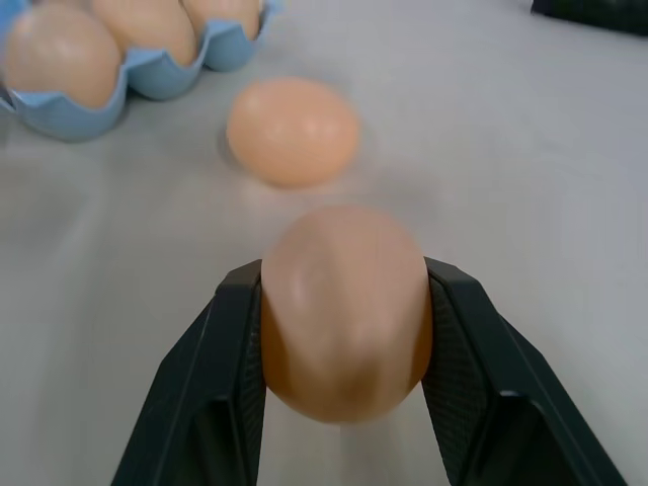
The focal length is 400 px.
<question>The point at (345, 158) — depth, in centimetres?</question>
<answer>Maybe 16.1cm.</answer>
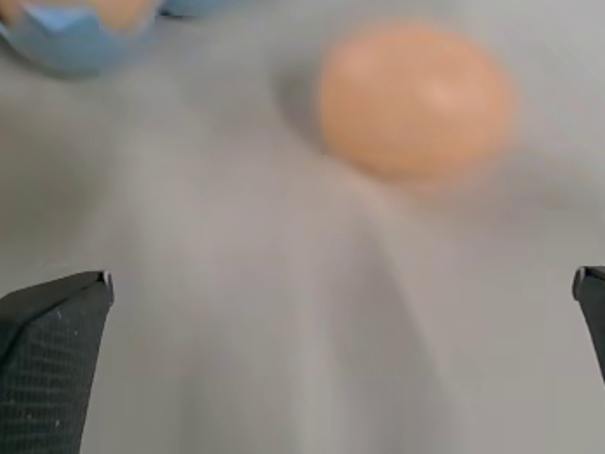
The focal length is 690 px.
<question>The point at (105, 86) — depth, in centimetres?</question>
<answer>Maybe 20.6cm.</answer>
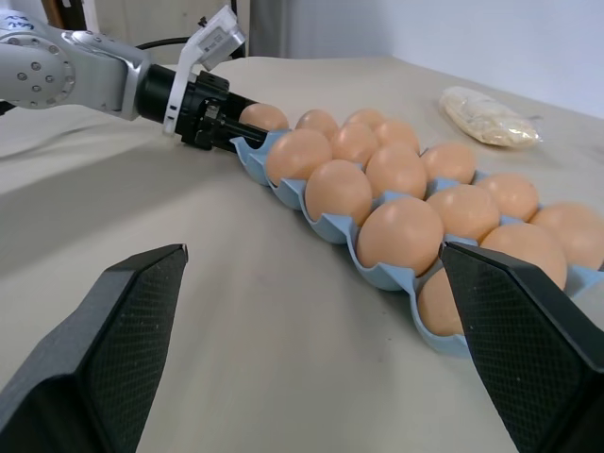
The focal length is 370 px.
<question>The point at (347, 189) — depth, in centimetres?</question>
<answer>Maybe 23.0cm.</answer>
